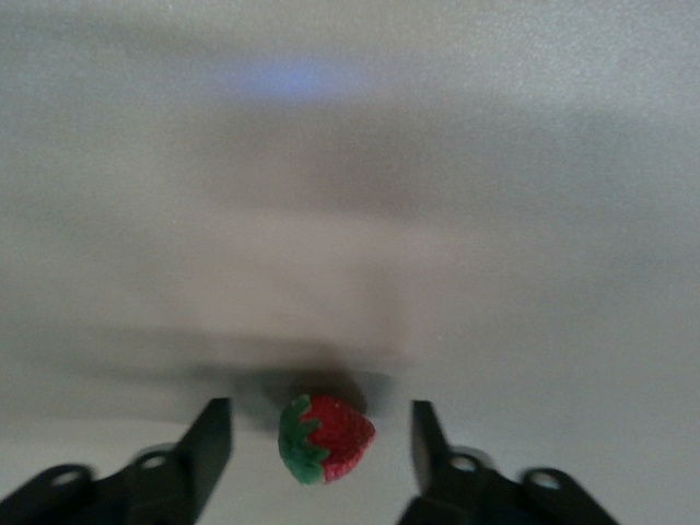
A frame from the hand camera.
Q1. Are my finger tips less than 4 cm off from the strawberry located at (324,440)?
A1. Yes

